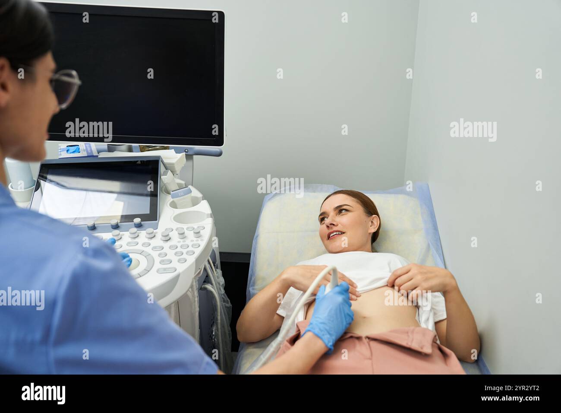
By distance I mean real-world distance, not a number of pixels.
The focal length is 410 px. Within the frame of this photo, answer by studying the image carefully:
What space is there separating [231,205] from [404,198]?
2.93 feet

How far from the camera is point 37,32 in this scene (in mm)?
547

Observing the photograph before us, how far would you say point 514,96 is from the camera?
1.06 metres

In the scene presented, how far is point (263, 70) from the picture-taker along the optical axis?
1881 millimetres

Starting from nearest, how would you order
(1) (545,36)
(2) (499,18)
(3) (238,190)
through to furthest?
(1) (545,36), (2) (499,18), (3) (238,190)

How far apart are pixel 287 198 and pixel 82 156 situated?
0.81 metres

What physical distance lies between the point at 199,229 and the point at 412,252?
2.74 feet

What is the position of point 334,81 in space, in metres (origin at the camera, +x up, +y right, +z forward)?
(0.58, 0.25, 1.88)

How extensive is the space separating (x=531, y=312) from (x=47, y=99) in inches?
43.2

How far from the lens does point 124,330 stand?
0.56 m

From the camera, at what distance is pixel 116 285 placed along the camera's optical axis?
56 cm

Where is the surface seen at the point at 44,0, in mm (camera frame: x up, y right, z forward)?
(663, -759, 1315)

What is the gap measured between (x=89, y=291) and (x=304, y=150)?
5.17 feet

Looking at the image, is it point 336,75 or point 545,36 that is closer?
point 545,36

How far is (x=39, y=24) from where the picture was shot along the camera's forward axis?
543 millimetres

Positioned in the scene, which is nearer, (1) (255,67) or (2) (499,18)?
(2) (499,18)

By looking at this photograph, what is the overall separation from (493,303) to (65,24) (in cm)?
150

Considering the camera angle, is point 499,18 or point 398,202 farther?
point 398,202

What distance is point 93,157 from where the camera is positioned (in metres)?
1.40

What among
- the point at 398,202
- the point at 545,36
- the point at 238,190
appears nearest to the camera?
the point at 545,36

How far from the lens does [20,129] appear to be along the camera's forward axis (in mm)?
569

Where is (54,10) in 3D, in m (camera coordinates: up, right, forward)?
(0.59, -0.68, 1.22)

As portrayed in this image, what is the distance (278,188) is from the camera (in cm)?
207
